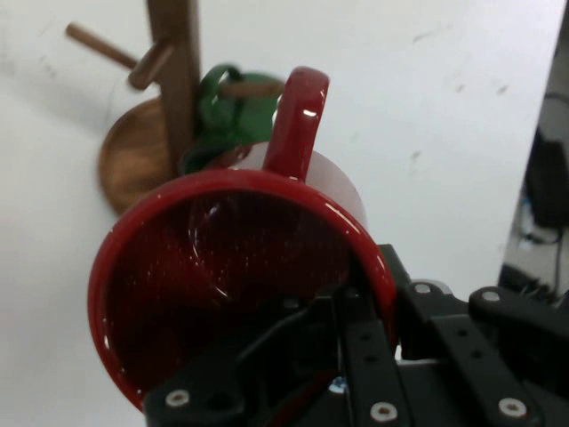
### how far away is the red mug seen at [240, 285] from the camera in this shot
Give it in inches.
9.1 inches.

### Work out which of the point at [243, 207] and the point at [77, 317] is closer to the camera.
The point at [243, 207].

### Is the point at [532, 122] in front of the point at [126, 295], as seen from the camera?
No.

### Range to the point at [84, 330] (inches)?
16.1 inches.

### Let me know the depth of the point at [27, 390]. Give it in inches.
15.4 inches.

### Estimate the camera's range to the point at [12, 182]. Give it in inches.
17.3 inches.

